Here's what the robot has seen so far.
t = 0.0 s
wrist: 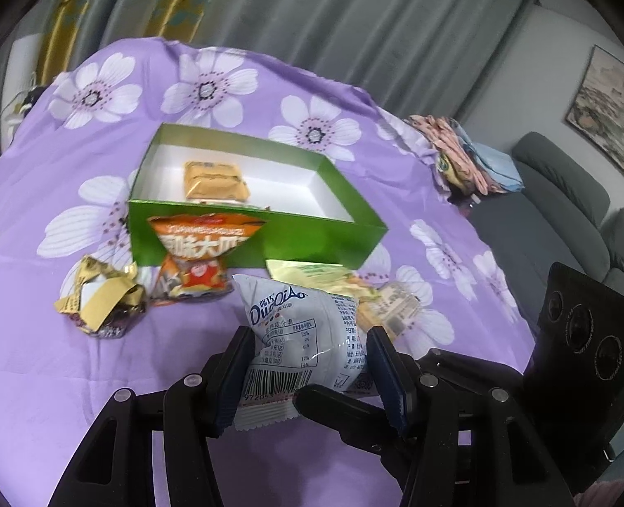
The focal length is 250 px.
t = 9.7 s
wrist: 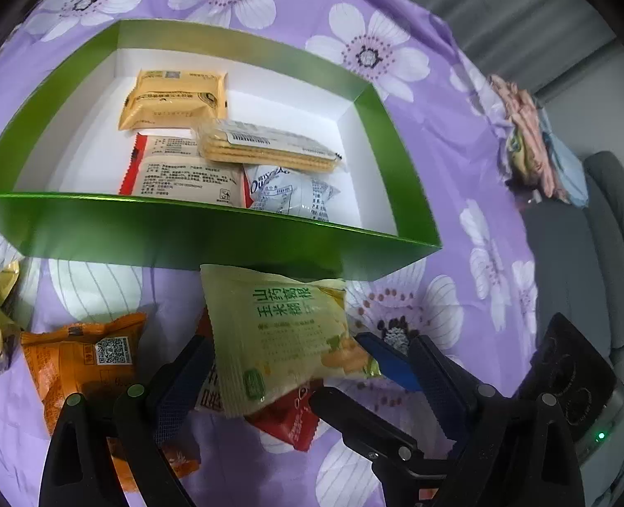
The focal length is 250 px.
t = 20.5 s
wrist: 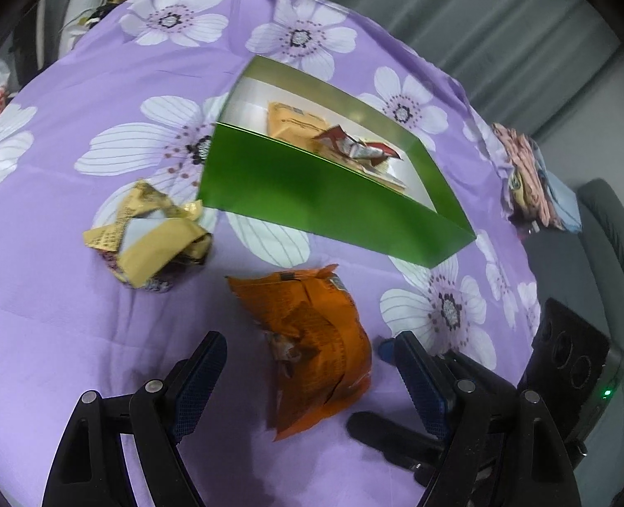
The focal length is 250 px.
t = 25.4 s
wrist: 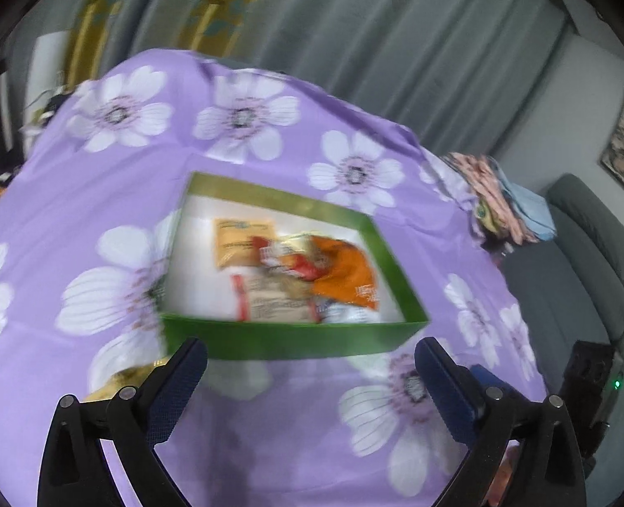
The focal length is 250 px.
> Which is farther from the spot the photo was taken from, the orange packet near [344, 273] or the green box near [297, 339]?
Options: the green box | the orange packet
the orange packet
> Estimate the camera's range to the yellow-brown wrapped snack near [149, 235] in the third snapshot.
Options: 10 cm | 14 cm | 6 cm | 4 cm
10 cm
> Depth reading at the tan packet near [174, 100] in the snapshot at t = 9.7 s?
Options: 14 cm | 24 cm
14 cm
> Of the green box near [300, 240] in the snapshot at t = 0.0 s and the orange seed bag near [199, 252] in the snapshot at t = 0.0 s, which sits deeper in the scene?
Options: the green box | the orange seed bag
the green box
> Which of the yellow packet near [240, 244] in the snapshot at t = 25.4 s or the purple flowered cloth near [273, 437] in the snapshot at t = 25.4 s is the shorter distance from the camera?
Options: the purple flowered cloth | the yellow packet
the purple flowered cloth
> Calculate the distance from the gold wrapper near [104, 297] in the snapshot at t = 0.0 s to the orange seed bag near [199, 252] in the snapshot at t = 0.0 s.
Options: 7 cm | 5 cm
7 cm
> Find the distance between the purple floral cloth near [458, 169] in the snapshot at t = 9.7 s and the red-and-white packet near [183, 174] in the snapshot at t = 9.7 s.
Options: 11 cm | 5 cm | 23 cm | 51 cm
51 cm
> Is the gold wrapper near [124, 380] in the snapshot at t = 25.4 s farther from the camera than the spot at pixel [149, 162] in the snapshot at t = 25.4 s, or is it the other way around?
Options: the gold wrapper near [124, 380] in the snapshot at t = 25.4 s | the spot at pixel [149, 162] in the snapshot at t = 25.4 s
the spot at pixel [149, 162] in the snapshot at t = 25.4 s
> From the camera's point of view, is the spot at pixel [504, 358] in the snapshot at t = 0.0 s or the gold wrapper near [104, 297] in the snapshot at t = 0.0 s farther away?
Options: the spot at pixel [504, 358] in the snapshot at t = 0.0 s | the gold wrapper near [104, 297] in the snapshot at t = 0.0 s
the spot at pixel [504, 358] in the snapshot at t = 0.0 s
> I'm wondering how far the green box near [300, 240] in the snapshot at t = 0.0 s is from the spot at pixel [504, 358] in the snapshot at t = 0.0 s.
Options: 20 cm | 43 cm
43 cm
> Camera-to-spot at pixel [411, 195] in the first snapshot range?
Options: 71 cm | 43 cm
71 cm
